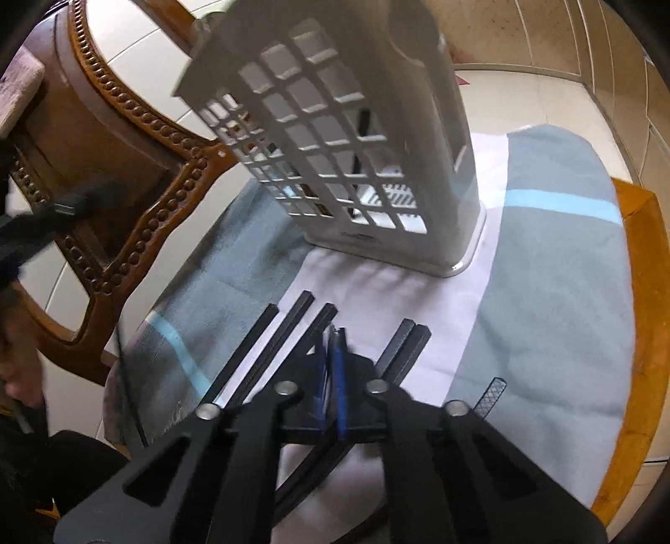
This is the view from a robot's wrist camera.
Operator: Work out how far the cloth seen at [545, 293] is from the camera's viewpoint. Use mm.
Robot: about 90 millimetres
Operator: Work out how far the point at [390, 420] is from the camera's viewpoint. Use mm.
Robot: about 65 millimetres
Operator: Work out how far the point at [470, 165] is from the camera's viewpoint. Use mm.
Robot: about 105 millimetres
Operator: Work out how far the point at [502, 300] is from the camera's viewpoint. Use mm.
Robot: about 103 millimetres
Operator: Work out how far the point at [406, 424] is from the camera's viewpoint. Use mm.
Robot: about 63 millimetres
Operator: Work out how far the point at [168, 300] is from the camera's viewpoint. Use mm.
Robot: about 245 millimetres
